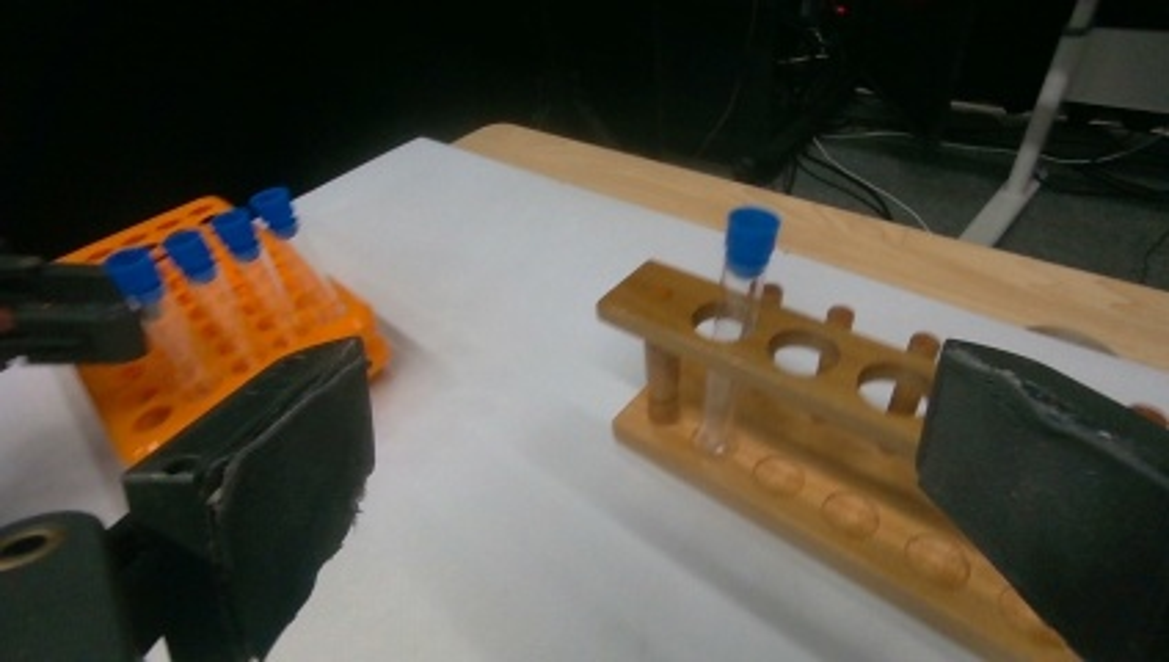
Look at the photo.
How wide is the blue cap near (754, 227), for grasping purposes? -> Best guess: 14 mm.
From end to end, how long is the blue cap near (754, 227)? -> I'd guess 22 mm.
distance camera the blue-capped test tube near (130, 268) -> Around 229 mm.
For this image, determine the depth of the orange rack near (147, 409). -> The orange rack near (147, 409) sits about 271 mm away.
